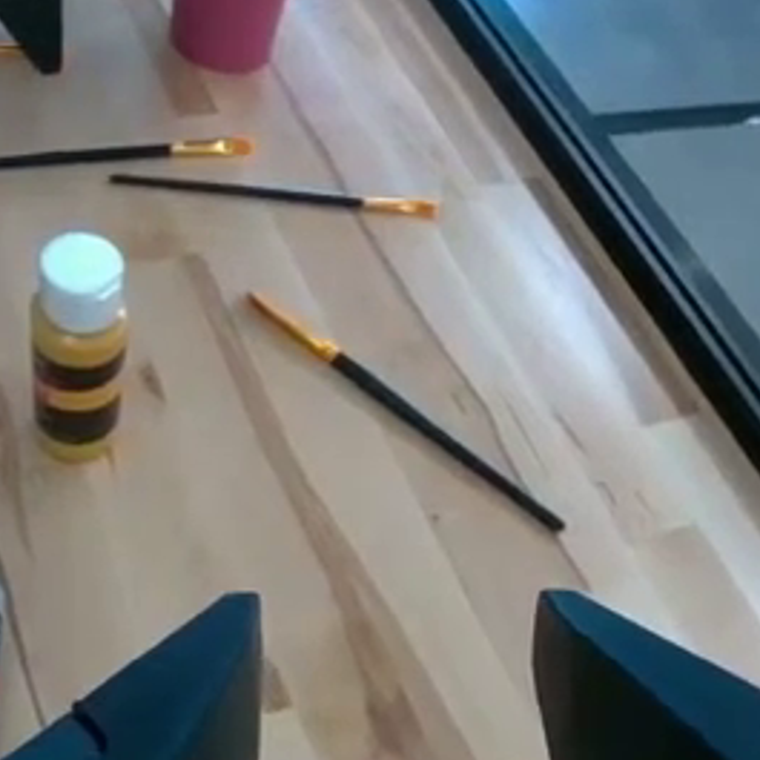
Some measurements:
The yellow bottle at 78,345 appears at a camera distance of 32.0 centimeters.
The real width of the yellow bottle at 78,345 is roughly 3.2 centimeters.
